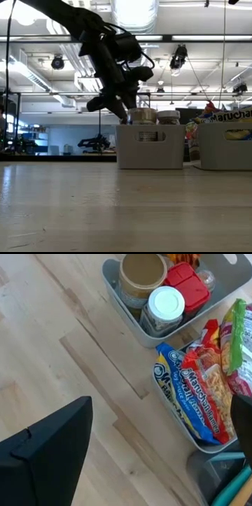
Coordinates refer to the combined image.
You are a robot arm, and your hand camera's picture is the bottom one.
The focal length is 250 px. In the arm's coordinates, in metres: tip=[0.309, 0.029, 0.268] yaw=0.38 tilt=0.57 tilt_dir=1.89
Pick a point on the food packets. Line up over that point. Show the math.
Food packets: at (198, 396)
Going straight down, the gripper lands at: (144, 416)
Offset right in the image: about 0.061 m
Offset up in the image: about 0.022 m
Image right, in the arm's axes = (cos(yaw), sin(yaw)) = (cos(0.38), sin(0.38)) = (0.929, 0.371)
Image up, in the arm's axes = (-sin(yaw), cos(yaw)) = (-0.371, 0.929)
Move = offset right * image right + offset up * image up = 0.061 * (0.929, 0.371) + 0.022 * (-0.371, 0.929) = (0.049, 0.043) m
Goal = tip + move = (0.309, 0.029) + (0.049, 0.043) = (0.358, 0.072) m
Length of the move = sqrt(0.049^2 + 0.043^2) = 0.065 m
Already lined up (within 0.02 m)? 0.065 >= 0.02, so no
